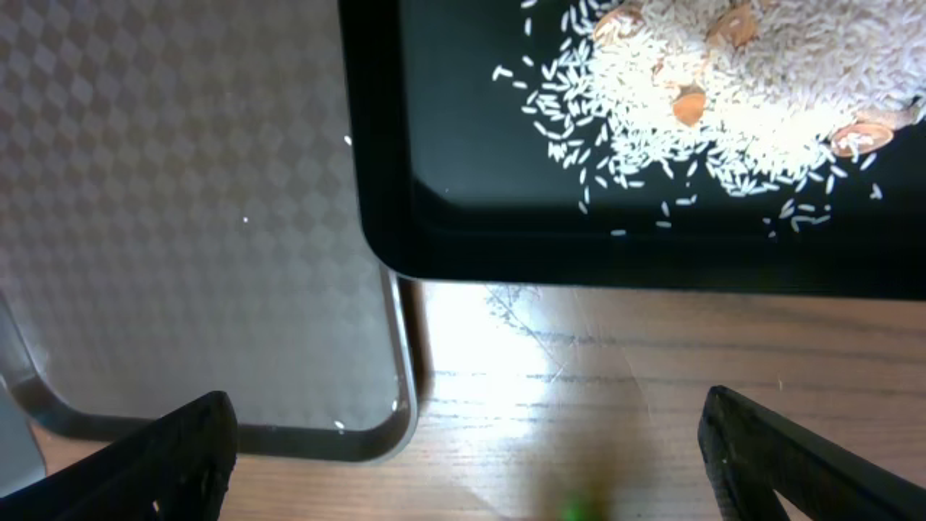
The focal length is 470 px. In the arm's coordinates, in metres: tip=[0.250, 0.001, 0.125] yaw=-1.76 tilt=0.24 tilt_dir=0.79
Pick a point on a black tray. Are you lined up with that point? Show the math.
Black tray: at (470, 217)
Spot straight below the gripper: (514, 260)
Gap right in the picture: about -0.024 m
Gap up in the picture: about 0.014 m
Picture right, in the arm's axes = (cos(yaw), sin(yaw)) = (cos(-1.76), sin(-1.76)) = (-0.188, -0.982)
Picture up, in the arm's axes = (-sin(yaw), cos(yaw)) = (0.982, -0.188)
Move = gap right * picture right + gap up * picture up = -0.024 * (-0.188, -0.982) + 0.014 * (0.982, -0.188) = (0.018, 0.021) m
Goal = tip + move = (0.250, 0.001) + (0.018, 0.021) = (0.268, 0.022) m
Length of the move = sqrt(0.018^2 + 0.021^2) = 0.028 m
Lined up (within 0.02 m)? 0.028 >= 0.02, so no
